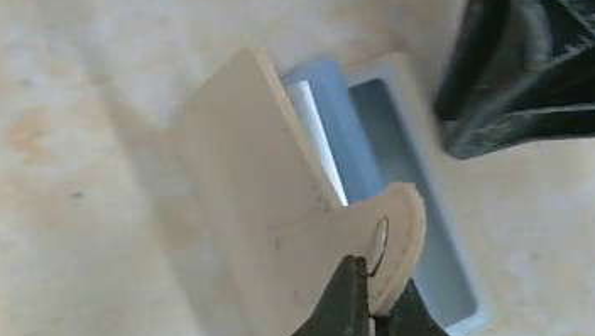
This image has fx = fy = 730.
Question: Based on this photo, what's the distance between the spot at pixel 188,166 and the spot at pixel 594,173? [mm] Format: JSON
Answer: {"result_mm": 155}

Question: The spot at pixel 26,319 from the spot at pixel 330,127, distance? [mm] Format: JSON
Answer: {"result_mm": 107}

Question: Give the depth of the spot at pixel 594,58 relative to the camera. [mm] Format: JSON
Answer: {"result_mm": 193}

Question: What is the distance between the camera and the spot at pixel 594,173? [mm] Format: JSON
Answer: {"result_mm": 275}

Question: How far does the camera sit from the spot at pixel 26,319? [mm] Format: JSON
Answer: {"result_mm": 215}

